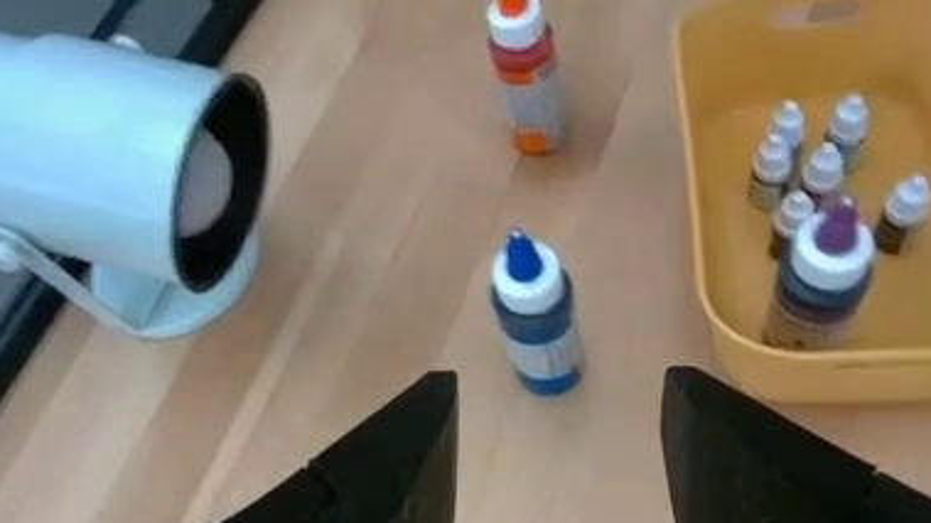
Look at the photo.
<question>My fingers vs the small bottle at (905,207): how far apart, left to right? Write numbers in words.</question>
<answer>eighteen centimetres to the right</answer>
<question>Is the gap between the fingertips and the blue-capped bottle at (529,281) smaller than 10 centimetres? True or false?</question>
<answer>false</answer>
<question>Along the approach axis, how far is the small bottle at (905,207) ahead of the jaws? Write numbers in words.</question>
<answer>twenty-five centimetres</answer>
